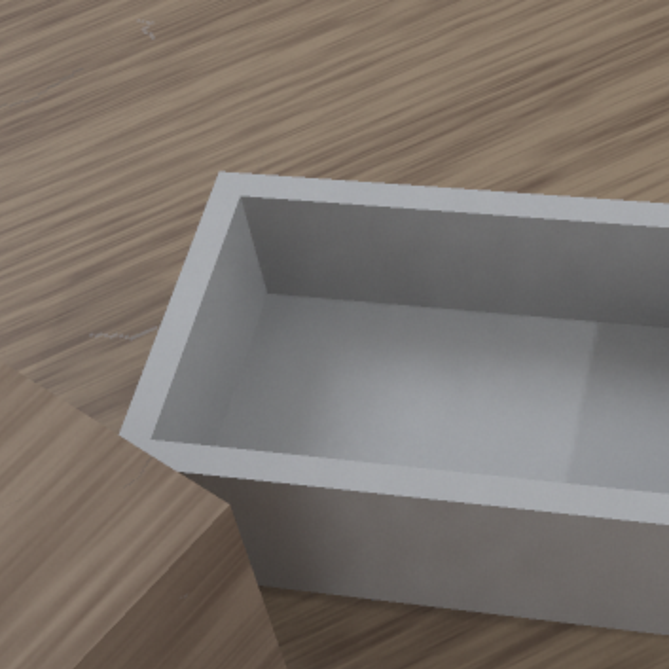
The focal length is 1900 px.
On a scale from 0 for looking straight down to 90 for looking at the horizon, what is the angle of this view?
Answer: 41 degrees
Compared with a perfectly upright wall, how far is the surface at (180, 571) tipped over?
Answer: 1 degree
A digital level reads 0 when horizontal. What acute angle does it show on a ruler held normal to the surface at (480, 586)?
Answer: 0 degrees
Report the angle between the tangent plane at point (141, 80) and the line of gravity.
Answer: 90 degrees
